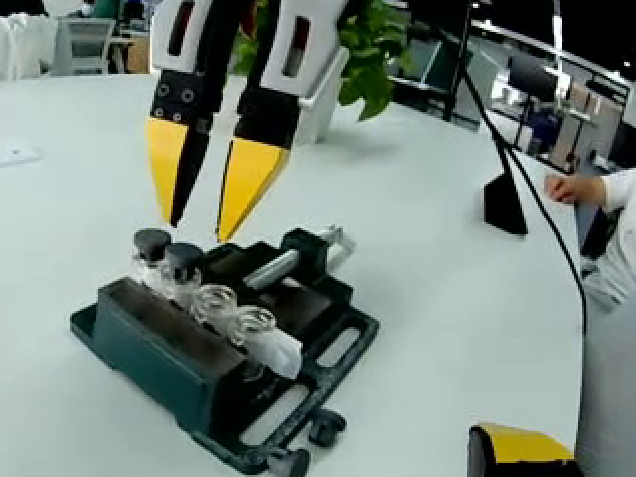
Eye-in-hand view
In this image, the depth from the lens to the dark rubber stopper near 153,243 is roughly 19.3 cm.
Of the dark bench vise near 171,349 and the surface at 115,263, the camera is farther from the surface at 115,263.
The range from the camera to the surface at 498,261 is 47.7 cm.
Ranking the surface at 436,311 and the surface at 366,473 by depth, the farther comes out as the surface at 436,311.
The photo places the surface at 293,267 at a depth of 27.3 cm.
